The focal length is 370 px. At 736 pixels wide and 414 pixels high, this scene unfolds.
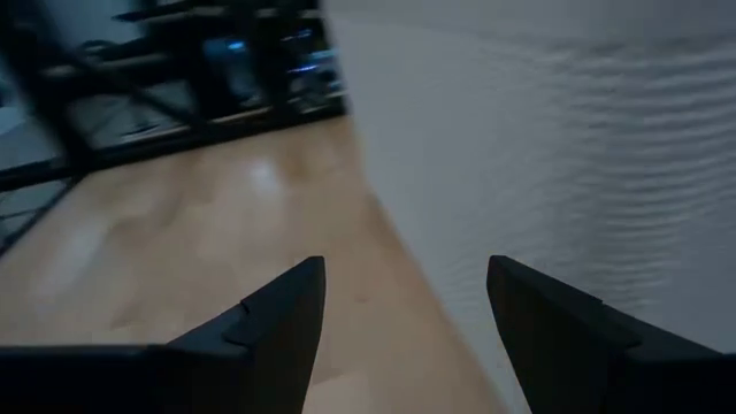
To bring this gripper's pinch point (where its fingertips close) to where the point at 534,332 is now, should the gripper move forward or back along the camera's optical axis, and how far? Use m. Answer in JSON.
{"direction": "back", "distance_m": 0.029}

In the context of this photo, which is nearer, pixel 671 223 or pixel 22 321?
pixel 671 223

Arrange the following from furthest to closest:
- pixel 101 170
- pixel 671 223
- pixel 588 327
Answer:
pixel 101 170
pixel 671 223
pixel 588 327

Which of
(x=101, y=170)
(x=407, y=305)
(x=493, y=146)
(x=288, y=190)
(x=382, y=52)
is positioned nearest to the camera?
(x=493, y=146)

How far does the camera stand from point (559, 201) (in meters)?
0.111

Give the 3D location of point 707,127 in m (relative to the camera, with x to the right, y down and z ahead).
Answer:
(0.075, -0.018, 0.082)

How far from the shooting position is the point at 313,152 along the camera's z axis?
58.9cm

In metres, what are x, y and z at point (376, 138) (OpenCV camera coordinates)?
(0.007, -0.058, 0.306)

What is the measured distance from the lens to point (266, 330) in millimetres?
64

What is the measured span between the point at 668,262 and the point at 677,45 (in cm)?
5.7

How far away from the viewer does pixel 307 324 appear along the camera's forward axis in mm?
86

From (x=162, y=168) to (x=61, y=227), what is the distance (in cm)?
18.0

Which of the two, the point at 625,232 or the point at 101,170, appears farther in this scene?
the point at 101,170

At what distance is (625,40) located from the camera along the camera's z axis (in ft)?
0.258

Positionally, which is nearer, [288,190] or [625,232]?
[625,232]

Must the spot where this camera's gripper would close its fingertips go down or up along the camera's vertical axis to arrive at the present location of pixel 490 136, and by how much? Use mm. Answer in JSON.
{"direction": "up", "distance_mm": 45}

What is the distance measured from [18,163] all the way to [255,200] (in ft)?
1.888

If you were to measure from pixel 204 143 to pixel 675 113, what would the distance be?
73.2 centimetres

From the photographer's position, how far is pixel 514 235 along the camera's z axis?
13.9 cm

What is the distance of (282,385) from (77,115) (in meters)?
0.769

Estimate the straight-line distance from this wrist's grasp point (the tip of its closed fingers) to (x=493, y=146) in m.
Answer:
0.059

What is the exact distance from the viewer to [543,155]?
0.363 ft

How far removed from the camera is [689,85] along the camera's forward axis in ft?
0.257

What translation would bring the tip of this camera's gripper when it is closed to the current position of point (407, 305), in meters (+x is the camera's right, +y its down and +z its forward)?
(0.019, 0.054, 0.174)

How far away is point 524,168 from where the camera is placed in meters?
0.121

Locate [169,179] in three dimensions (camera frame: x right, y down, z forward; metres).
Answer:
(-0.314, -0.046, 0.585)

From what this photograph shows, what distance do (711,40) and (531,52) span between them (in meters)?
0.037
